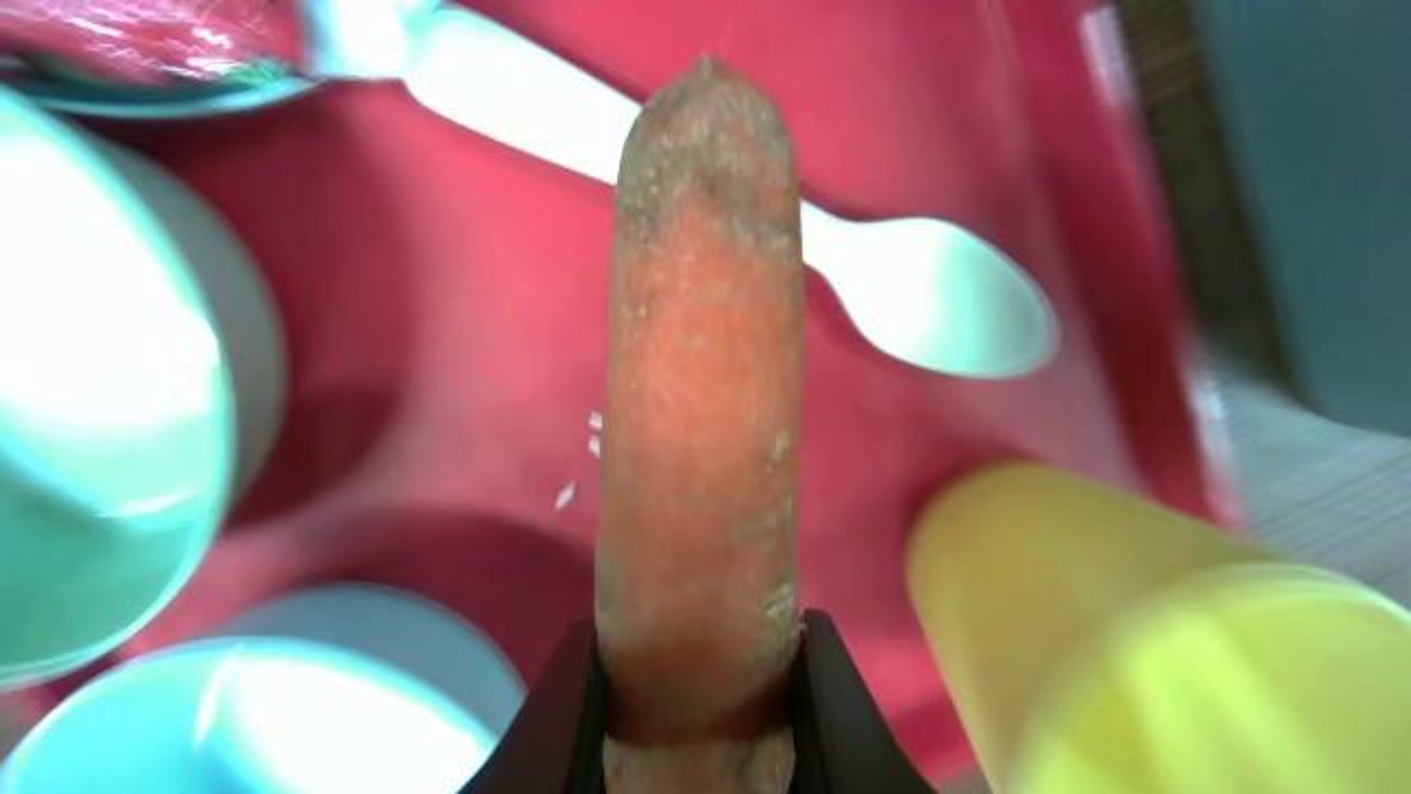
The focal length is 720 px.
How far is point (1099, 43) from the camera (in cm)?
15.3
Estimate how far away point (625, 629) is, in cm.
7.7
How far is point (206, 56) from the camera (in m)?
0.133
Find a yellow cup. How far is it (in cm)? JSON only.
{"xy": [1242, 702], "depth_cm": 10.4}
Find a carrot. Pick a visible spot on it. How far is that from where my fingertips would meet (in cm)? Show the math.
Where the fingertips would meet: at (699, 652), depth: about 9.5 cm
Carrot: at (697, 543), depth: about 7.3 cm
Ahead = object depth - fingertip depth = 7.3 - 9.5 = -2.2 cm
Right of the fingertips: about 0.0 cm
Down from the fingertips: about -1.9 cm
Distance = sqrt(ahead^2 + right^2 + down^2) = sqrt((-2.2)^2 + 0.0^2 + (-1.9)^2) = 2.9 cm
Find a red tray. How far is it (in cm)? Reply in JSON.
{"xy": [428, 239], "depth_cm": 17.0}
